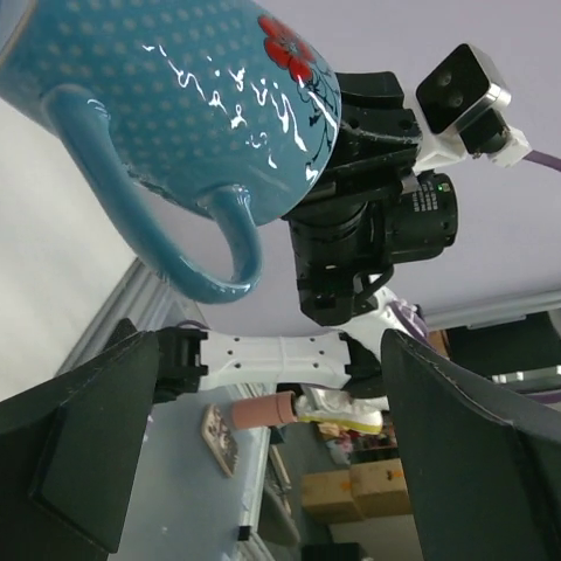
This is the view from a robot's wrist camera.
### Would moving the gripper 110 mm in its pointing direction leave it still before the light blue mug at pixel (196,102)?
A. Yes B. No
B

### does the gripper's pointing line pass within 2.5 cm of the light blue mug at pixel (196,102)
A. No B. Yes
A

